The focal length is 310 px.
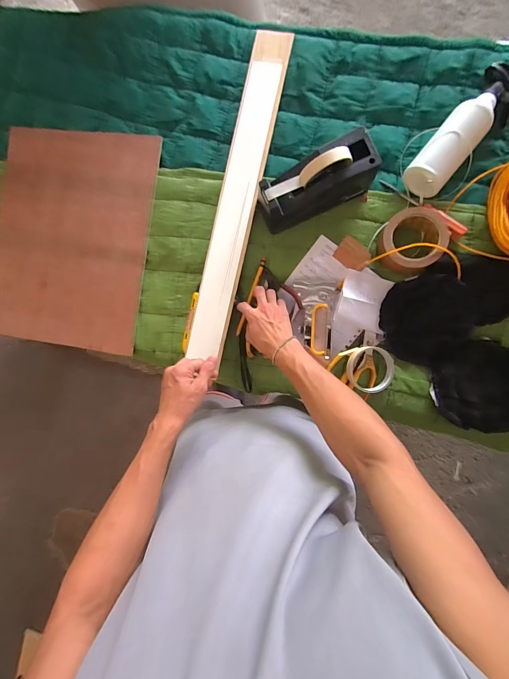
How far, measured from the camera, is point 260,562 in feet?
0.826

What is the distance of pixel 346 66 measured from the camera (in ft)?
1.934

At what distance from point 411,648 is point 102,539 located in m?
0.318

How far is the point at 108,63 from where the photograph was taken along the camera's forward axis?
2.145 feet

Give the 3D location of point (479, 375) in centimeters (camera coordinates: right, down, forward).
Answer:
(40.3, 6.4, 55.4)

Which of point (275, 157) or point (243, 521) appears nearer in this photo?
point (243, 521)

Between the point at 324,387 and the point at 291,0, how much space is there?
181.2 centimetres

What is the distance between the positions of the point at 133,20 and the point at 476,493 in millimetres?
1837

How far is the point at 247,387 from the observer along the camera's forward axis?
2.044ft

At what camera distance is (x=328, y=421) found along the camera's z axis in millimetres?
407

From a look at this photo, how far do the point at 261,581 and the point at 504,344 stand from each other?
0.568 meters

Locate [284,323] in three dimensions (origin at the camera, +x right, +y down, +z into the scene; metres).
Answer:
(0.053, -0.028, 0.540)

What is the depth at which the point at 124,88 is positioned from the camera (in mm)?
655

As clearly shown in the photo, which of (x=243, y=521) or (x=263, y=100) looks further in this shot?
(x=263, y=100)

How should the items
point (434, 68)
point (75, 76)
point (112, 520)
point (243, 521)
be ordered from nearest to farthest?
1. point (243, 521)
2. point (112, 520)
3. point (434, 68)
4. point (75, 76)

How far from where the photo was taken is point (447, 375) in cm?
56.4

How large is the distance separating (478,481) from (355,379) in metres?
1.135

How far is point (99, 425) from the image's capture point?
1.869 meters

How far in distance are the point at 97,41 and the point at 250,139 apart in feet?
1.341

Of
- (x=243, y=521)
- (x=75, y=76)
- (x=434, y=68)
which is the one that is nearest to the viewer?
(x=243, y=521)

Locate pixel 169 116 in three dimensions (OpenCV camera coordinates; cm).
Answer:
(-18.0, -47.1, 65.3)

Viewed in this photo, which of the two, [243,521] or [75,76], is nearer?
[243,521]

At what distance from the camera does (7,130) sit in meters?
0.704
